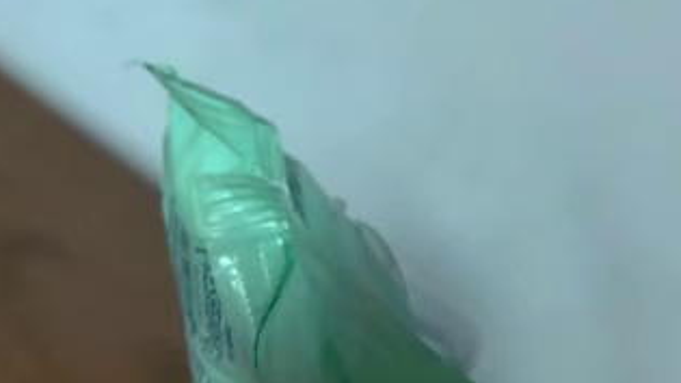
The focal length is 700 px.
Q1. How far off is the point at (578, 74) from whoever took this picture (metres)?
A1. 0.280 m

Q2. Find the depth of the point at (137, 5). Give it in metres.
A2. 0.364 m

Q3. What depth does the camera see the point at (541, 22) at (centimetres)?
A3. 27.6 cm

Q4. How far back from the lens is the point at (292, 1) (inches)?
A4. 12.5 in

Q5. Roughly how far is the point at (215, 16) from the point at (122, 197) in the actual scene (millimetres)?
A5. 144 mm

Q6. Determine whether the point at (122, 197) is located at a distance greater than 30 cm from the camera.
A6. Yep

